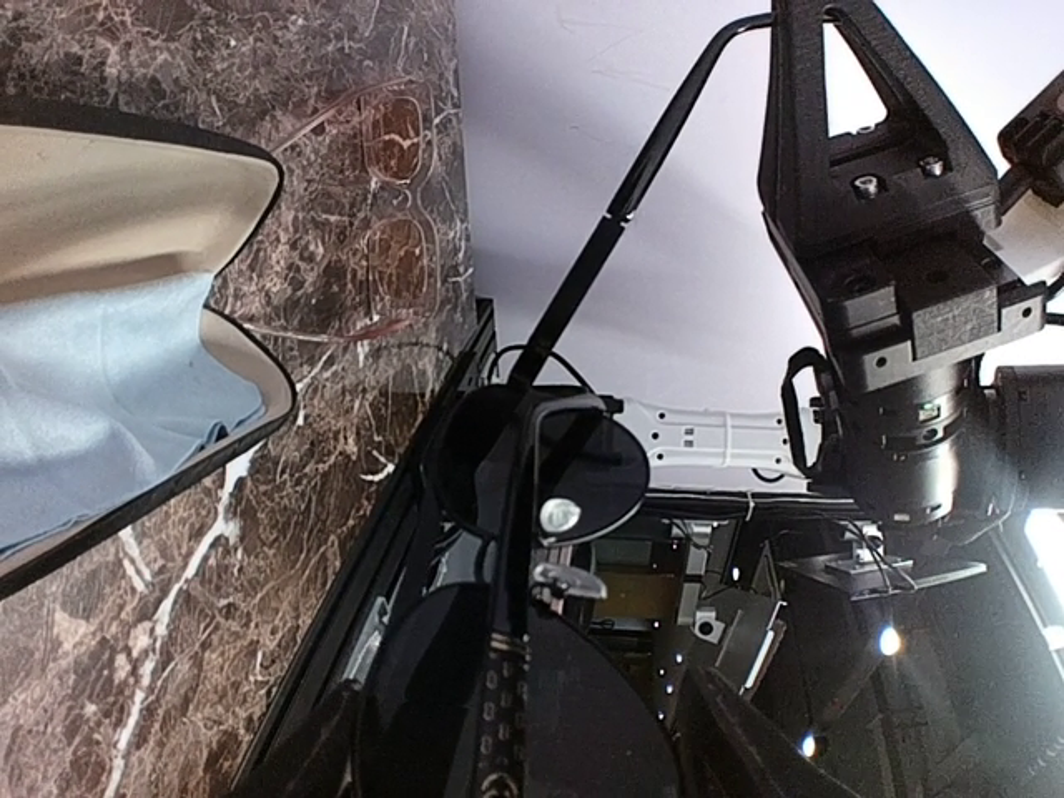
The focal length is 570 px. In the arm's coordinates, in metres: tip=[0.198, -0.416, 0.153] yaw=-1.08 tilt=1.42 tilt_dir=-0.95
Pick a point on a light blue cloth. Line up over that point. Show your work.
Light blue cloth: pixel (117, 394)
Spot straight below the gripper: (30, 579)
Gap right in the picture: about 0.035 m
Gap up in the picture: about 0.045 m
Picture right, in the arm's axes = (cos(yaw), sin(yaw)) = (cos(-1.08), sin(-1.08)) = (0.471, -0.882)
Picture up, in the arm's axes = (-sin(yaw), cos(yaw)) = (0.882, 0.471)
Move = gap right * picture right + gap up * picture up = 0.035 * (0.471, -0.882) + 0.045 * (0.882, 0.471) = (0.056, -0.010) m
Goal = tip + move = (0.198, -0.416) + (0.056, -0.010) = (0.254, -0.426) m
Distance to move = sqrt(0.056^2 + (-0.010)^2) = 0.057 m
Already lined up (within 0.02 m)? 0.057 >= 0.02, so no
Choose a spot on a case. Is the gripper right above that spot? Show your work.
Case: pixel (108, 192)
Spot straight below the gripper: (30, 579)
Gap right in the picture: about 0.032 m
Gap up in the picture: about 0.100 m
Picture right, in the arm's axes = (cos(yaw), sin(yaw)) = (cos(-1.08), sin(-1.08)) = (0.471, -0.882)
Picture up, in the arm's axes = (-sin(yaw), cos(yaw)) = (0.882, 0.471)
Move = gap right * picture right + gap up * picture up = 0.032 * (0.471, -0.882) + 0.100 * (0.882, 0.471) = (0.103, 0.019) m
Goal = tip + move = (0.198, -0.416) + (0.103, 0.019) = (0.301, -0.397) m
Distance to move = sqrt(0.103^2 + 0.019^2) = 0.105 m
Lined up (within 0.02 m)? 0.105 >= 0.02, so no
